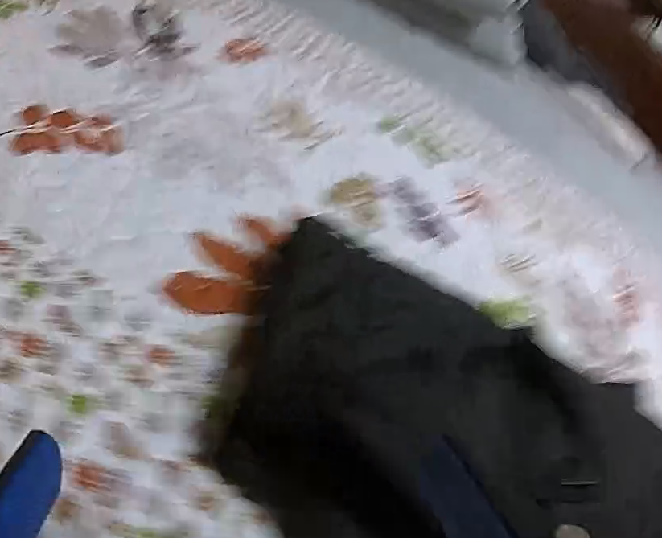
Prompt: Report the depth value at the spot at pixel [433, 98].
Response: 0.730 meters

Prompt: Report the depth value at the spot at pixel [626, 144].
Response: 1.207 meters

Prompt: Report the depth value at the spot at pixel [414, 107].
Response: 0.660 meters

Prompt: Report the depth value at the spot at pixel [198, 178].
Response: 0.326 meters

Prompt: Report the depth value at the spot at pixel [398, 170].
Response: 0.500 meters

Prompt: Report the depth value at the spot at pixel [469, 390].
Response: 0.240 meters

